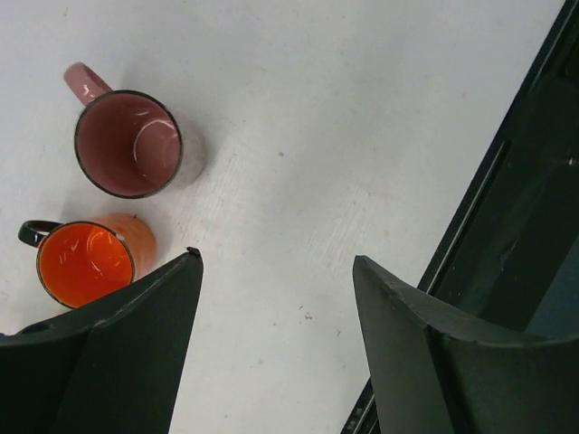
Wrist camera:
Query: Which way, right or left, should a helper shove the maroon mug located at column 128, row 135, as seen by the camera, so the gap between it and the gripper grows?
Result: left
Query: If objects in the photo were listed from top to bottom, which of the maroon mug located at column 128, row 135 or the orange mug located at column 87, row 258 would come later?
Result: the orange mug
